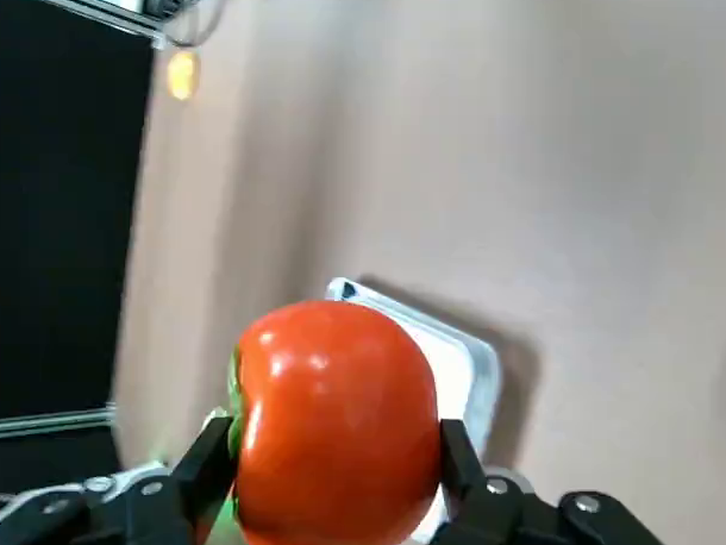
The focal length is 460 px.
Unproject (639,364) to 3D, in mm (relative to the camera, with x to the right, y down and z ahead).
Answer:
(146, 49, 241)

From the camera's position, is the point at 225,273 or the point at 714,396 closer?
the point at 714,396

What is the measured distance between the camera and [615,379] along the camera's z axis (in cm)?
24.9

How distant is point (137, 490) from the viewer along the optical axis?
101 millimetres

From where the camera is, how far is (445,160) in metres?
0.356

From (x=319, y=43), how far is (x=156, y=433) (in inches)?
31.58

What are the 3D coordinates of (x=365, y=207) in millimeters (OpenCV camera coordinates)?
(3, -61, 431)

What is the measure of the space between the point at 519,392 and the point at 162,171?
940 mm

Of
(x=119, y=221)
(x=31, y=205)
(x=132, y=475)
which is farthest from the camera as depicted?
(x=119, y=221)

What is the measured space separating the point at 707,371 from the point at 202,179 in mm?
755

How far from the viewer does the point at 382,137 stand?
1.372 feet

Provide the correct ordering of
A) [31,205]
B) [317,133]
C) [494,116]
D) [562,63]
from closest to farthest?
1. [562,63]
2. [494,116]
3. [317,133]
4. [31,205]

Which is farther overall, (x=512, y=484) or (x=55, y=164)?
(x=55, y=164)

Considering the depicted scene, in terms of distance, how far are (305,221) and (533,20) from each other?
30.1 cm

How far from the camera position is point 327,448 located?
0.378 ft

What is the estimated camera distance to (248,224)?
0.636 metres

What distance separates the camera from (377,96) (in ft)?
1.404

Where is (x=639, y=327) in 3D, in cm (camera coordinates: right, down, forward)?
(14.6, 2.9, 24.2)

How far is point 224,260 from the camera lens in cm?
69.8

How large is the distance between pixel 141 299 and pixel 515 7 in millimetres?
1030

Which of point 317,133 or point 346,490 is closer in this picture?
point 346,490

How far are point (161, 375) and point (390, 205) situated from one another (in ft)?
2.363

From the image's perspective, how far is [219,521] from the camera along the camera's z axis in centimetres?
65.9
